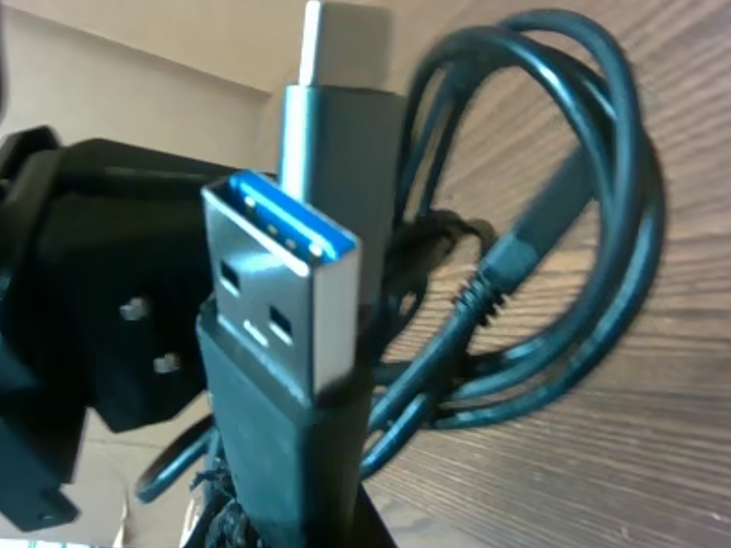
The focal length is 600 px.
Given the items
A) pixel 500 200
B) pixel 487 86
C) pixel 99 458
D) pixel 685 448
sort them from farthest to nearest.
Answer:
pixel 99 458 → pixel 487 86 → pixel 500 200 → pixel 685 448

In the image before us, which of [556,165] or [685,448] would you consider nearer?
[685,448]

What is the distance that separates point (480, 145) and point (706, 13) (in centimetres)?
16.0

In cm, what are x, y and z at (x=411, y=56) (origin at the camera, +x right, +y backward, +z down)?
(4.1, -54.1, -19.6)

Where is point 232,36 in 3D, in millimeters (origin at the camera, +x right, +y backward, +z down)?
(-187, -816, -334)

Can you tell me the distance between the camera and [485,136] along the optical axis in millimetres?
416

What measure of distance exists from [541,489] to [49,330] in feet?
0.858

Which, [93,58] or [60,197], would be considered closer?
[60,197]

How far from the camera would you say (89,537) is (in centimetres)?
86.8

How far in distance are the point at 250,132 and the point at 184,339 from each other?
0.908 meters

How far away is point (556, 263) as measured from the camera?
0.334 meters

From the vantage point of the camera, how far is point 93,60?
2.904 feet

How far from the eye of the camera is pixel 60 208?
13.3 cm

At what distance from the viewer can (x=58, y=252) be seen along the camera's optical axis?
0.124 metres

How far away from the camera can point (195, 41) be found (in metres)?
0.835

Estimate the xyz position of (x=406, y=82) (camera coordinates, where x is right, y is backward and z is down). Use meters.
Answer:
(0.036, -0.545, -0.174)

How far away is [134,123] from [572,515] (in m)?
0.857

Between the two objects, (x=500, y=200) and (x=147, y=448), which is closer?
(x=500, y=200)

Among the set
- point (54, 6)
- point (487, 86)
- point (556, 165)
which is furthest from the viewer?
point (54, 6)

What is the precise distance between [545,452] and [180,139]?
0.809 meters

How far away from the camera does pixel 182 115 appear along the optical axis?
37.57 inches

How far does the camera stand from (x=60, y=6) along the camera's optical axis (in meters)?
0.788
